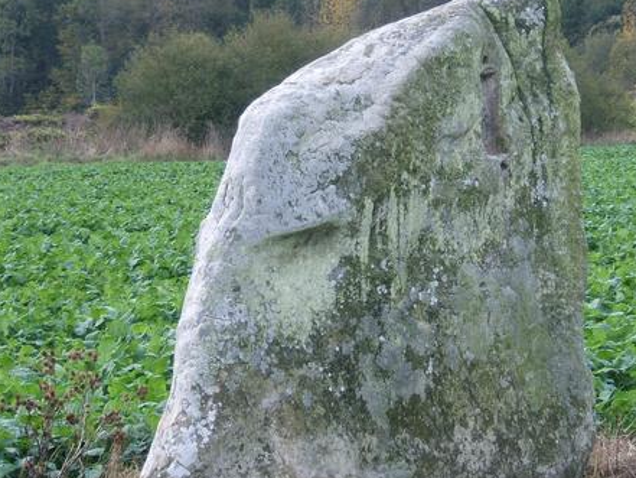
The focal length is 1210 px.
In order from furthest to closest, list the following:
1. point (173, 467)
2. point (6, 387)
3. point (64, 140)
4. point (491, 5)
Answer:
point (64, 140)
point (6, 387)
point (491, 5)
point (173, 467)

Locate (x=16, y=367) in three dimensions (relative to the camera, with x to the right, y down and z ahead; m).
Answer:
(-2.38, 1.02, 9.70)

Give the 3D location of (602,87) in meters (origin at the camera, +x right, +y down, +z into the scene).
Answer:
(13.33, -7.11, 56.50)

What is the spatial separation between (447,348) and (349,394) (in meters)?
0.60

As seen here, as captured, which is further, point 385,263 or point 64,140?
point 64,140

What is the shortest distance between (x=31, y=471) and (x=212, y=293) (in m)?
1.58

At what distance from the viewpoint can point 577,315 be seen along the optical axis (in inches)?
252

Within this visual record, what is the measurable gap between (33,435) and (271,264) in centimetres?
206

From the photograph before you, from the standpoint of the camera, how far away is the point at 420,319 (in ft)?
19.2

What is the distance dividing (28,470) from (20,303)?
751 centimetres

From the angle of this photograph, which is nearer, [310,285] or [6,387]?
[310,285]

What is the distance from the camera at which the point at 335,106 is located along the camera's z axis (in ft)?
19.1

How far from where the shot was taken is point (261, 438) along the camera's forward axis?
17.8 feet

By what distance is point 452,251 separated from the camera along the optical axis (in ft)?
19.8

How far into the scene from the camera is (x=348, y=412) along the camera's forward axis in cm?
562

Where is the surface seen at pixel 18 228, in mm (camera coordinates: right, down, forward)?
(-5242, -172, 21570)

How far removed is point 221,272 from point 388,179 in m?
0.95

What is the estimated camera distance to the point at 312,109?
576 cm

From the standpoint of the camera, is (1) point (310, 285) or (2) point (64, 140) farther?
(2) point (64, 140)

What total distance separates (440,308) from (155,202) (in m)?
20.0

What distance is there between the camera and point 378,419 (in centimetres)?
568

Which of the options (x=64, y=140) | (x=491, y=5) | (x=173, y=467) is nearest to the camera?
(x=173, y=467)

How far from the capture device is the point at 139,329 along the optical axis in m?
11.1
